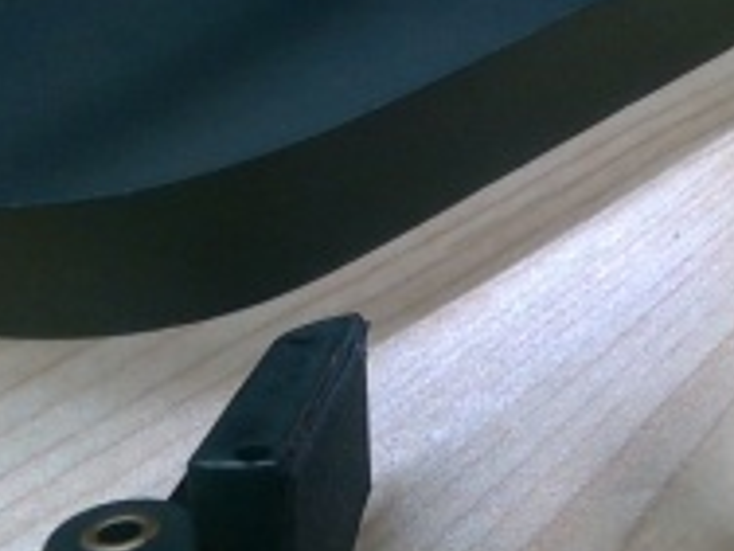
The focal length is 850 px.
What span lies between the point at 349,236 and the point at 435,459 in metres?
0.036

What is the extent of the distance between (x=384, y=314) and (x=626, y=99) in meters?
0.059

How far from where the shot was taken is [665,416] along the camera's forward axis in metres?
0.114

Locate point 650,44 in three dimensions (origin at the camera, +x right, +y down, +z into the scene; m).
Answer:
(0.046, -0.038, 0.136)

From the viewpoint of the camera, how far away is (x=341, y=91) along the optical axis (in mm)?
154

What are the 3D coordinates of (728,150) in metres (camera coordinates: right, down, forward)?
(0.062, -0.022, 0.141)

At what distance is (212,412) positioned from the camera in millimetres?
122

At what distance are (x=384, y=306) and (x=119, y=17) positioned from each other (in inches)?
3.22

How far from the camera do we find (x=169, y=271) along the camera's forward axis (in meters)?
0.119

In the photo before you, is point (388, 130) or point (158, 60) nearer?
point (388, 130)

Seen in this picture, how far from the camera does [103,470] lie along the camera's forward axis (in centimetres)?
11.8

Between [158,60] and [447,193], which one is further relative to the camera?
[158,60]

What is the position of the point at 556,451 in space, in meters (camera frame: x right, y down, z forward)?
(0.026, 0.024, 0.113)

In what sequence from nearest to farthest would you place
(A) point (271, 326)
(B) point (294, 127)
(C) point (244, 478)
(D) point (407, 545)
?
(C) point (244, 478) < (D) point (407, 545) < (A) point (271, 326) < (B) point (294, 127)

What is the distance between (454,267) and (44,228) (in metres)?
0.057

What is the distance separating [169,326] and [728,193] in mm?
91

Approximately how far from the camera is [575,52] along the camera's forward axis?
4.94 inches

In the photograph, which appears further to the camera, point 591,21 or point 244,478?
point 591,21

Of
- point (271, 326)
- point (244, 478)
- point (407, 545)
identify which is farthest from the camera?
point (271, 326)

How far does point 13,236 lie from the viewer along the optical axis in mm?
110

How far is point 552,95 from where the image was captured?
0.130 meters

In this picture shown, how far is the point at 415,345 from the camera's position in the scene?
0.409ft
